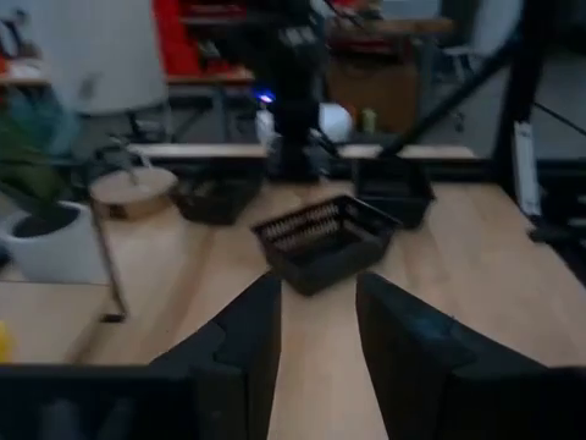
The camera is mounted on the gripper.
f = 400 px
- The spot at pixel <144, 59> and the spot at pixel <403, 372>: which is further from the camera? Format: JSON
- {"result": "spot at pixel <144, 59>"}
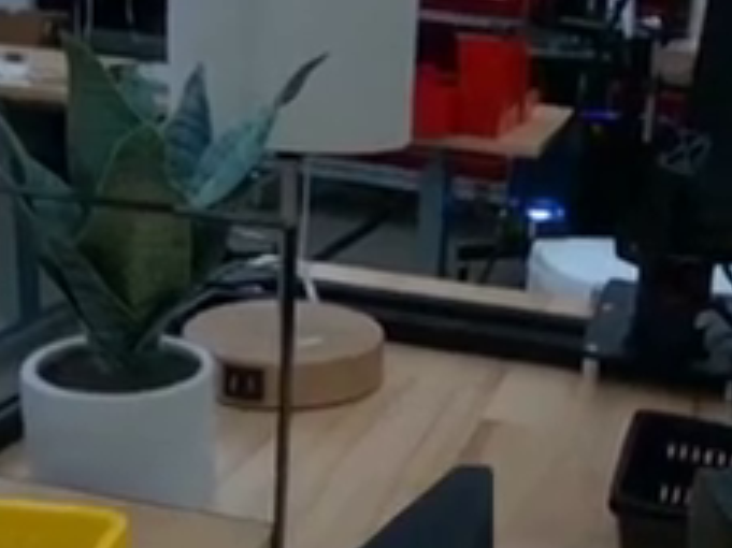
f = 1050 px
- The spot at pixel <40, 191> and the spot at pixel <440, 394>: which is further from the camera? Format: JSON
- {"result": "spot at pixel <440, 394>"}
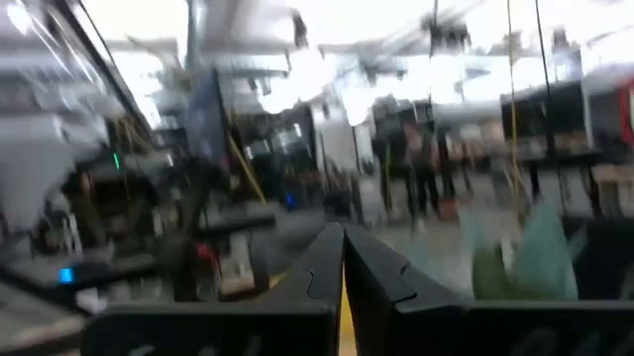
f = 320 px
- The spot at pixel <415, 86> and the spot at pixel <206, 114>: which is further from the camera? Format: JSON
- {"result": "spot at pixel <415, 86>"}
